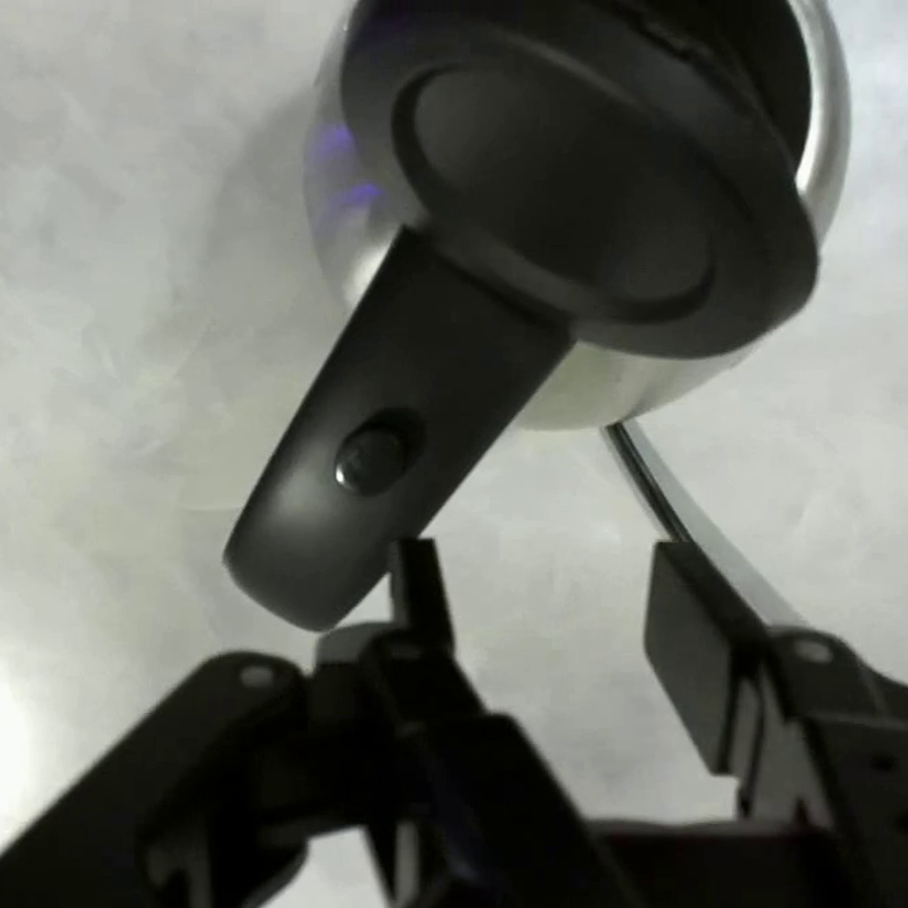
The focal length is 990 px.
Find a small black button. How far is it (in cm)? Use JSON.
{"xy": [376, 451], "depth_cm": 20.6}
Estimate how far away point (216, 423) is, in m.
0.44
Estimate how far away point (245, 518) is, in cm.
23.0
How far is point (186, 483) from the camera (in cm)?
45.0
